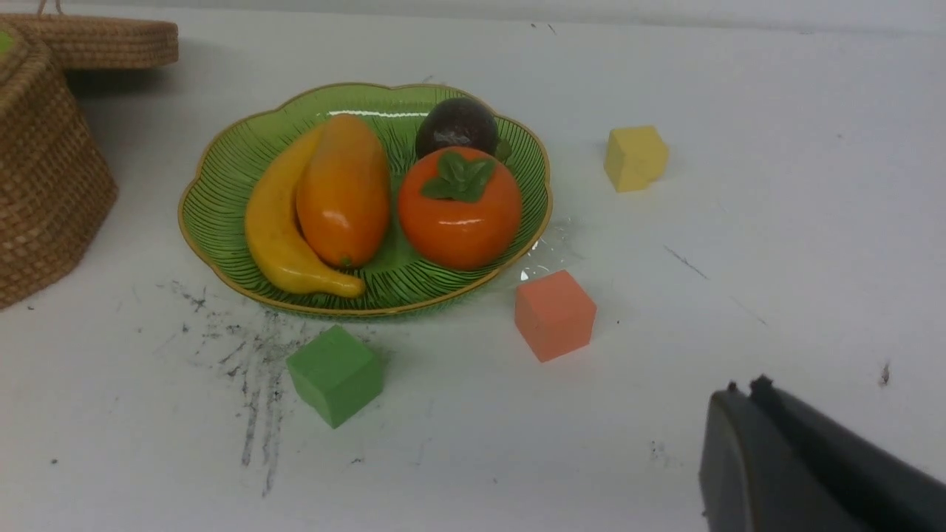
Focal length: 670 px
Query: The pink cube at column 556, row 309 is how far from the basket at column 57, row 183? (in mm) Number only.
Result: 333
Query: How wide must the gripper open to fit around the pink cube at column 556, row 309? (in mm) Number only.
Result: 50
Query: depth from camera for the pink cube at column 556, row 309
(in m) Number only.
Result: 0.396
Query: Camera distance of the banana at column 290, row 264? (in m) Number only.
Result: 0.424
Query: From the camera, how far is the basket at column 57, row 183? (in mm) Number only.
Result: 438
